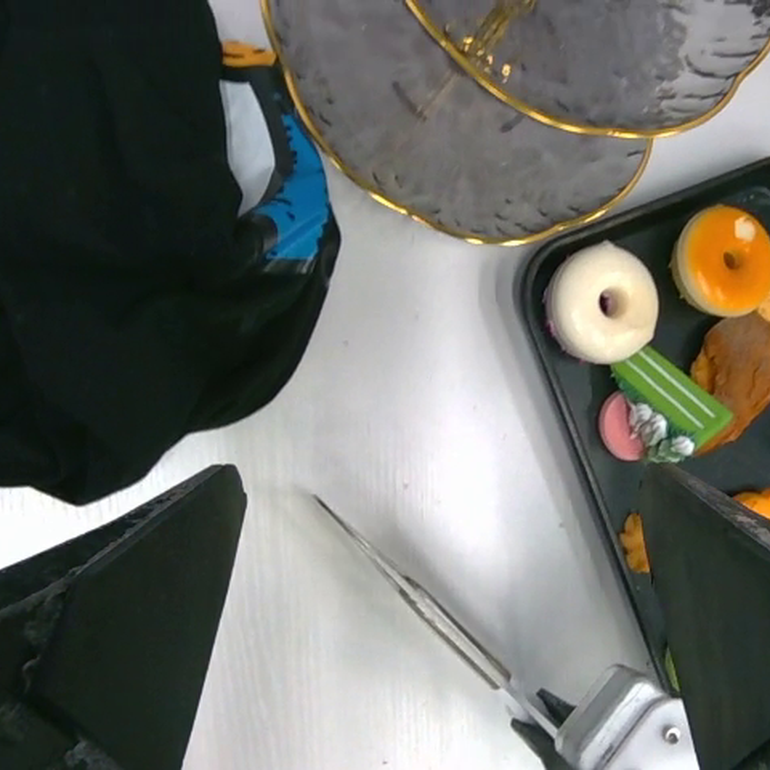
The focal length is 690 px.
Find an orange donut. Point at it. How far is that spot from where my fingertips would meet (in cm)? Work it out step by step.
Where the fingertips would meet: at (440, 474), depth ≈ 14.9 cm
Orange donut: at (724, 265), depth ≈ 42.9 cm
Forward = object depth - fingertip depth = 42.9 - 14.9 = 28.0 cm
Right of the fingertips ≈ 17.3 cm
Down from the fingertips ≈ -9.5 cm
Straight-line distance = sqrt(forward^2 + right^2 + down^2) = sqrt(28.0^2 + 17.3^2 + (-9.5)^2) = 34.3 cm
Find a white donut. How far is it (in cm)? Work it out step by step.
Location: (600, 292)
Edge pixels: (588, 248), (617, 361)
Apparent size = sqrt((617 - 588)^2 + (361 - 248)^2) = 117 px
Real size ≈ 6.8 cm
Distance from the camera = focal length * real size / apparent size = 690 * 6.8 / 117 = 40.1 cm
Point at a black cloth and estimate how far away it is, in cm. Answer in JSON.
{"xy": [24, 320], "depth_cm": 26.4}
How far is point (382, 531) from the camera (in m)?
0.386
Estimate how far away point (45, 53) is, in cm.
26.3
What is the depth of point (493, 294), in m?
0.409
